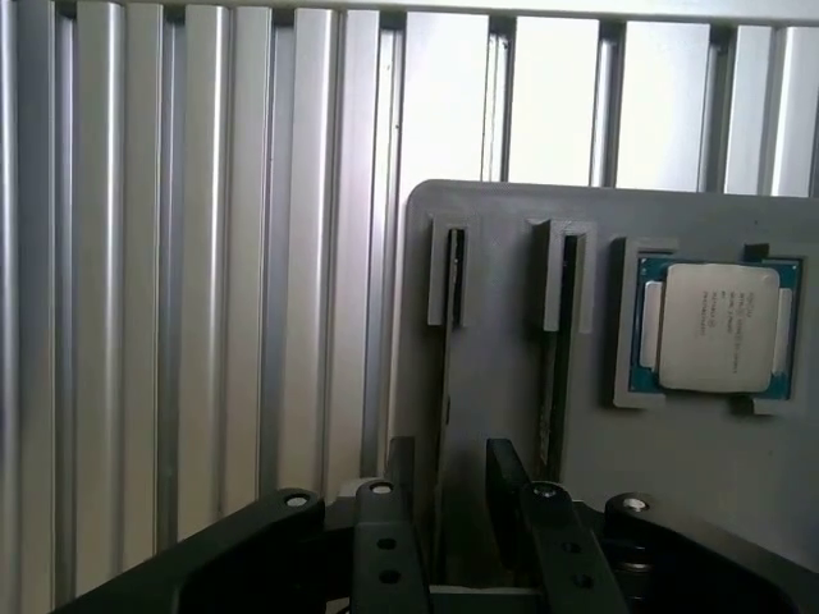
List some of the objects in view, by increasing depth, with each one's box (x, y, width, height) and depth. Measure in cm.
- silver computer processor: [658, 264, 121, 129]; 16.5 cm
- gray plastic tray: [393, 182, 426, 403]; 18.1 cm

